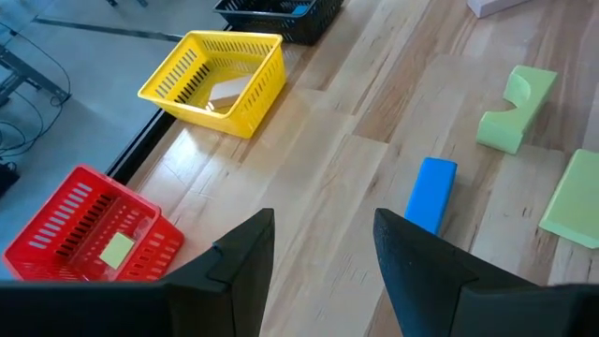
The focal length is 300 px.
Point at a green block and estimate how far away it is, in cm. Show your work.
Pixel: (504, 125)
Edges: (493, 146), (537, 69)
Apparent size = sqrt((537 - 493)^2 + (146 - 69)^2) = 89 px
Real size ≈ 6.7 cm
Distance from the camera = focal length * real size / apparent size = 300 * 6.7 / 89 = 22.6 cm
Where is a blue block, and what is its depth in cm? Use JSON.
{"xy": [429, 197], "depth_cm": 22.4}
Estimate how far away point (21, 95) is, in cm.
267.2
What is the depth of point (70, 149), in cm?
206.0
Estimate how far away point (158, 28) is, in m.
2.573
